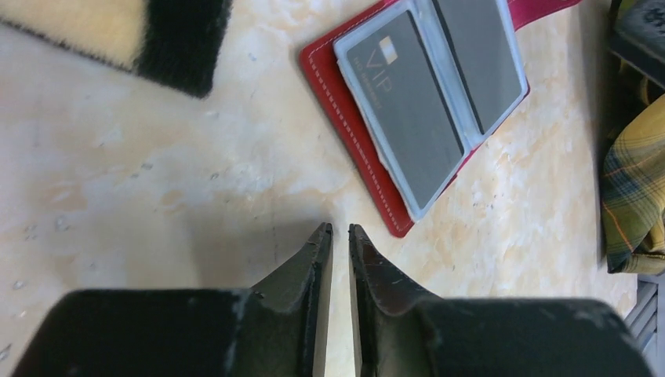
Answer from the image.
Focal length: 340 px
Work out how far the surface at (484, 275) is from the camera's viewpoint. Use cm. Approximately 23.3 cm.
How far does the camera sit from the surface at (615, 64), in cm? Approximately 35.6 cm.
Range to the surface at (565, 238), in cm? Approximately 30.9 cm.
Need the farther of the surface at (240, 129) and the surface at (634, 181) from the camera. The surface at (634, 181).
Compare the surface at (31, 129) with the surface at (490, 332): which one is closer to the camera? The surface at (490, 332).
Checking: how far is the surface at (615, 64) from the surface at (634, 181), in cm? Approximately 13.0 cm.
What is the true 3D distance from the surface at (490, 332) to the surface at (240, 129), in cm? Approximately 11.6 cm.
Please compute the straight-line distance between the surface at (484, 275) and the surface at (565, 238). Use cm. Approximately 13.3 cm.
